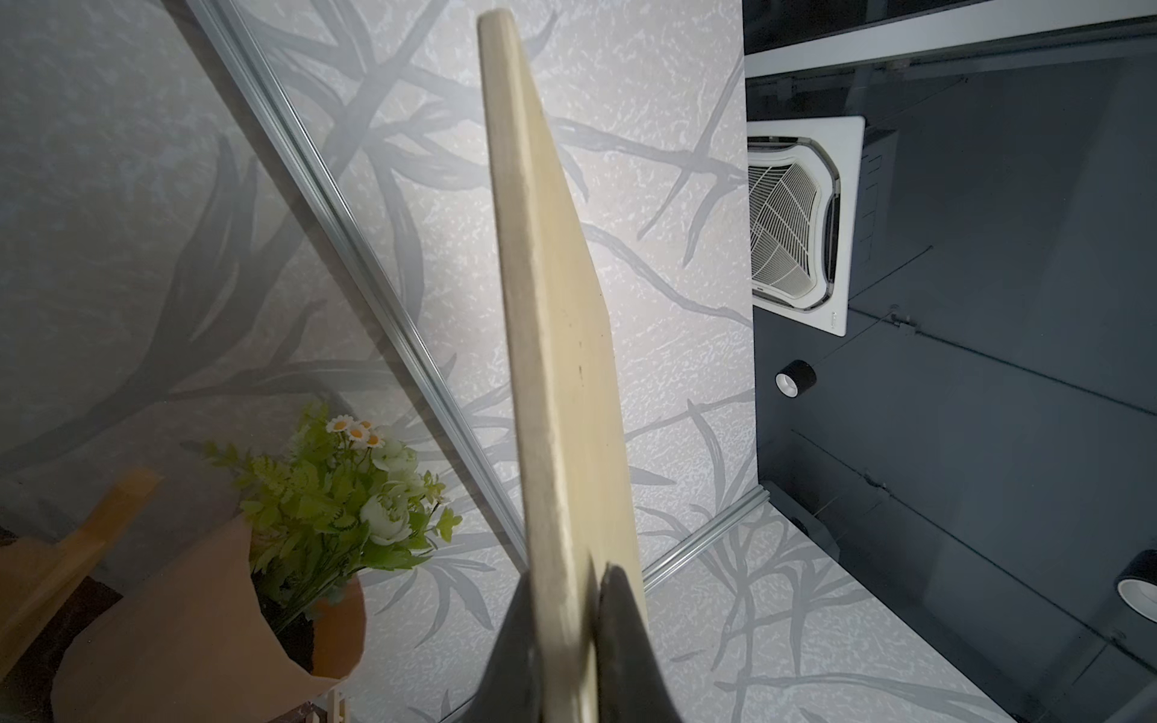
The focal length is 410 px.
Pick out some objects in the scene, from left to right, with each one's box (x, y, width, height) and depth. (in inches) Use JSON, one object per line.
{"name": "brown paper bag", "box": [51, 517, 315, 206], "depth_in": 13.5}
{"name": "artificial flower bouquet", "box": [205, 407, 257, 227], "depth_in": 14.8}

